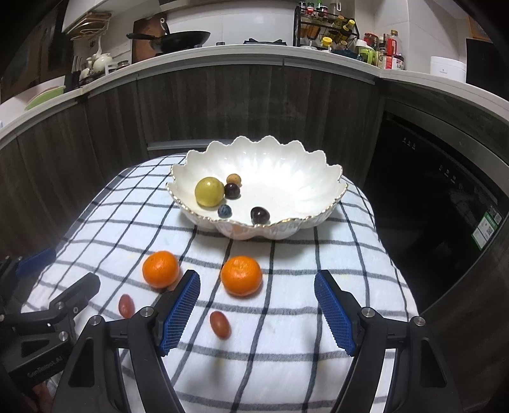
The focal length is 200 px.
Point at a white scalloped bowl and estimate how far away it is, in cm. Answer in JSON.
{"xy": [290, 181], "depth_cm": 38.1}
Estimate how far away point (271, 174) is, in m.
0.400
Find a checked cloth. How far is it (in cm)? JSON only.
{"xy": [282, 360], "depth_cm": 14.9}
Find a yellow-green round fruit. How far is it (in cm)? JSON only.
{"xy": [209, 191], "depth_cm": 29.1}
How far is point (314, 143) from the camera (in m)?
0.719
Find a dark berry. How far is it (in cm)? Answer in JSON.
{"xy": [260, 215], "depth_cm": 27.4}
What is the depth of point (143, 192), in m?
0.355
